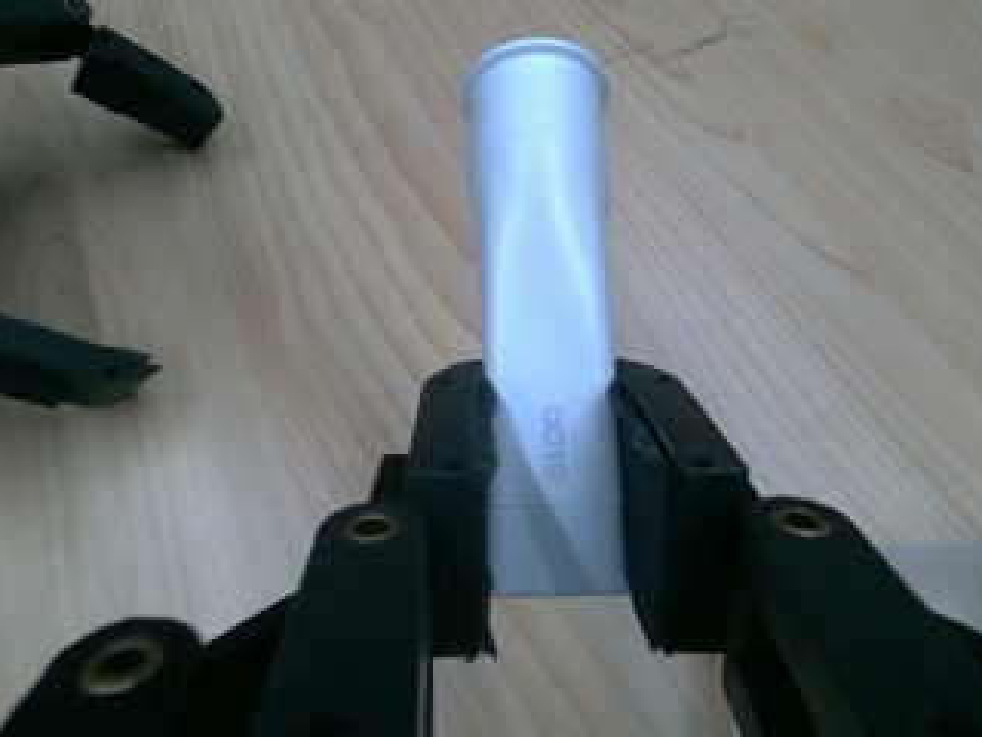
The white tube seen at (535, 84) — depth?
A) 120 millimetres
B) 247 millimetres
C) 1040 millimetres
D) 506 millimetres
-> A)
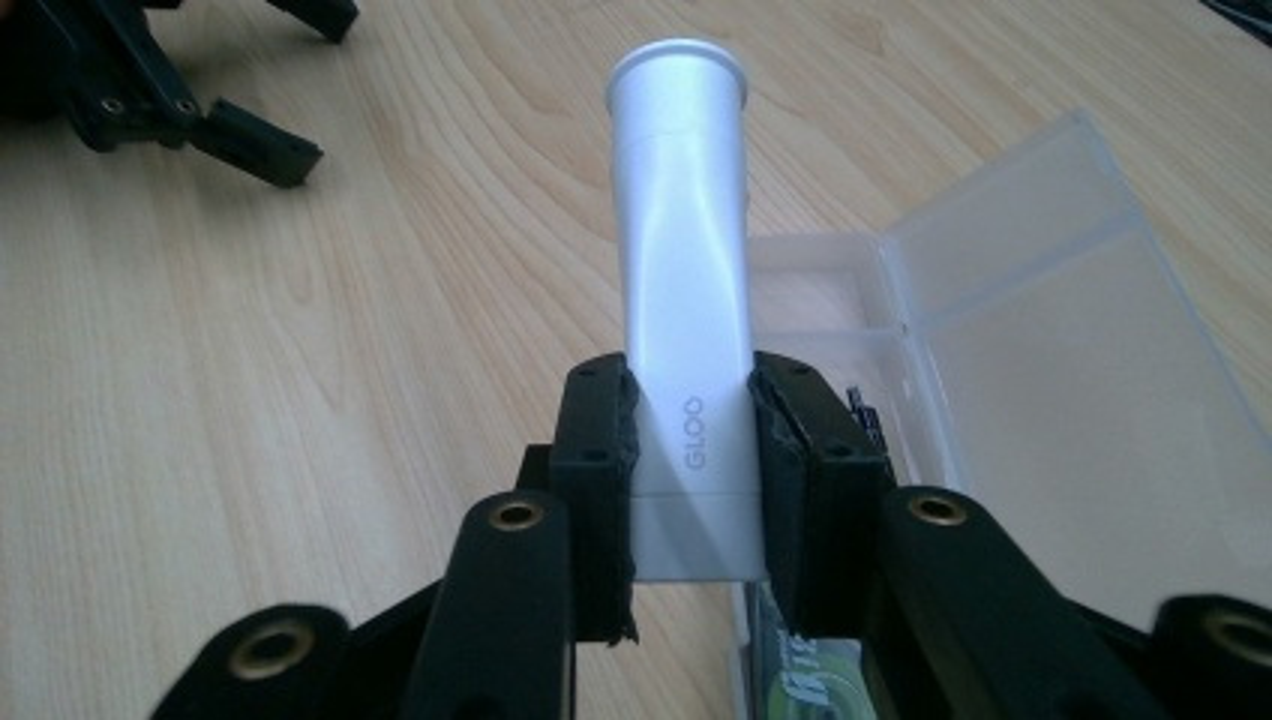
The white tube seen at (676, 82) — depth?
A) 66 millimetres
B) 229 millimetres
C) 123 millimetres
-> C)
